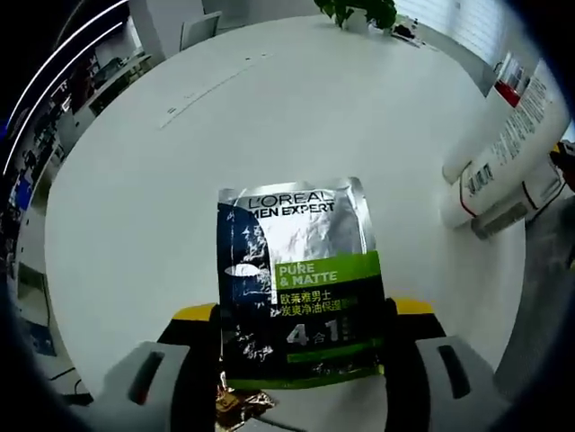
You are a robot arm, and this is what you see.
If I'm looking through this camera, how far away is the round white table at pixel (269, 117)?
About 19.7 cm.
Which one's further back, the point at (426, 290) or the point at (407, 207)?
The point at (407, 207), I'd say.
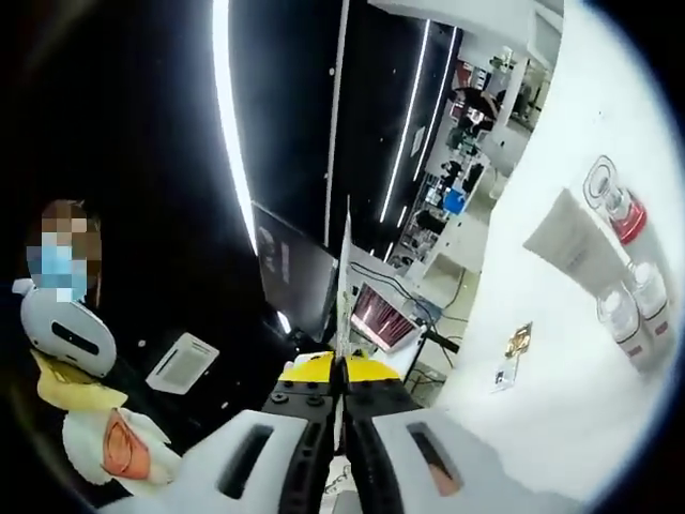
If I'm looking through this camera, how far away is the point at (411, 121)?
About 429.0 cm.
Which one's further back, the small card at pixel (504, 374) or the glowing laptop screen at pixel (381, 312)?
The glowing laptop screen, I'd say.
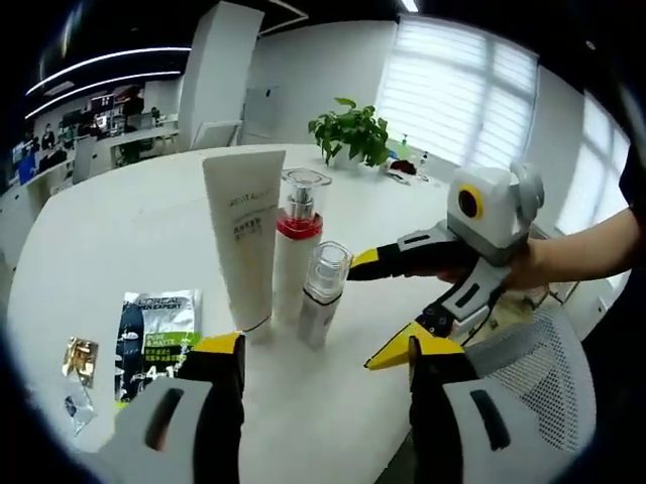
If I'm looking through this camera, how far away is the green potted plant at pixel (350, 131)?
About 78.4 cm.
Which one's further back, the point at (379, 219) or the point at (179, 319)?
The point at (379, 219), I'd say.
